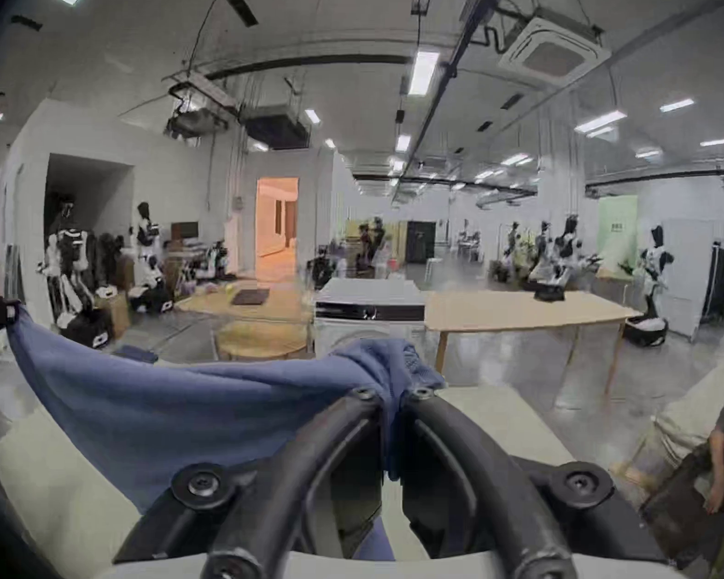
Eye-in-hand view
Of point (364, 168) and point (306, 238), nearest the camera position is point (306, 238).
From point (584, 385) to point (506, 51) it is 11.4 feet.
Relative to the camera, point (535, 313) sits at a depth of 4.8 feet.
